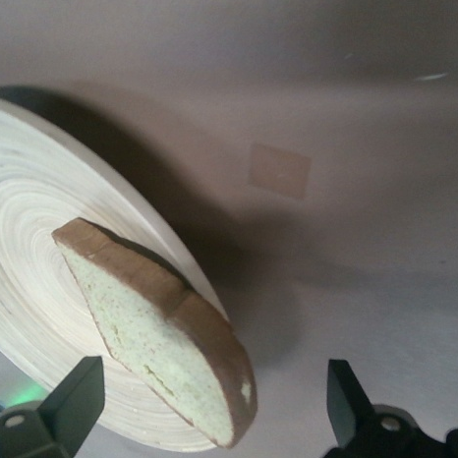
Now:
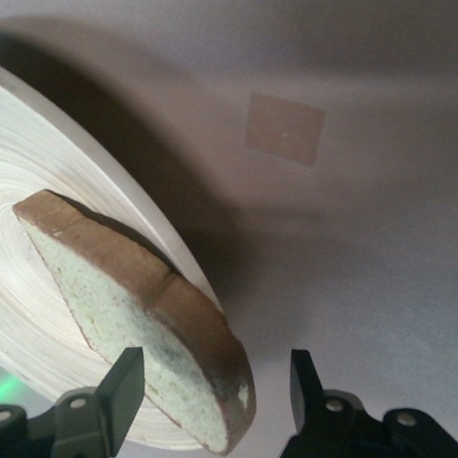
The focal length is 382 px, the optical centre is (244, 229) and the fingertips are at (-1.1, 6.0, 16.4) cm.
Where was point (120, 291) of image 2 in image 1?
[145, 304]
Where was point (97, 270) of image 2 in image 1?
[126, 287]
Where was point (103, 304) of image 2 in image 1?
[128, 315]
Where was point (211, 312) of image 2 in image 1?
[219, 320]
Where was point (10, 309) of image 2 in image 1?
[38, 322]
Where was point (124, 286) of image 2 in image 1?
[148, 300]
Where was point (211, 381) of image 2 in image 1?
[219, 378]
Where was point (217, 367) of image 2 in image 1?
[224, 366]
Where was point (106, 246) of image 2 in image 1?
[133, 266]
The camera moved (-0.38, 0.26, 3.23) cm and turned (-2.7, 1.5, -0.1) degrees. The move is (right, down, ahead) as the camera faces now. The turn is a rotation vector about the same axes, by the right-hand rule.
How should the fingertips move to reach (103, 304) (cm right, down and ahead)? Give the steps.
Match in image 1: (128, 315)
Lens distortion: small
Without the rotation = (128, 315) rotated by (2.7, -1.5, 0.1) degrees = (118, 297)
Parallax in x = 118 − 103 = 15 px
Pixels from centre = 118 − 244 = -126 px
Depth = (focal length × move right − pixels from centre × move ahead) / parallax = (382 × (-0.38) − (-126) × 3.23) / 15 = (-145.16 − (-406.98)) / 15 = 261.82 / 15 = 17.5 cm
Right of the camera = (x − centre x) × depth / focal length = (103 − 244) × 17.5 / 382 = -6.5 cm
Down from the camera = (y − centre y) × depth / focal length = (304 − 229) × 17.5 / 382 = 3.4 cm
From the fingertips = (right, down, depth) − fingertips = (-6.5, 3.4, 17.5) − (-1.1, 6.0, 16.4) = (-5.4, -2.6, 1.1) cm
Would closing now pinch that exact spot? no
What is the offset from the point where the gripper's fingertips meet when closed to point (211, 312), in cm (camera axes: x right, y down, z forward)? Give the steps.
Match in image 1: (219, 320)
Lens distortion: small, but the parallax is too slight for a reliable depth
Estimated depth ≈ 15.0 cm
Right of the camera = (x − centre x) × depth / focal length = (211 − 244) × 15.0 / 382 = -1.3 cm
Down from the camera = (y − centre y) × depth / focal length = (312 − 229) × 15.0 / 382 = 3.3 cm
From the fingertips = (right, down, depth) − fingertips = (-1.3, 3.3, 15.0) − (-1.1, 6.0, 16.4) = (-0.2, -2.7, -1.4) cm
Would closing now pinch that exact spot? no
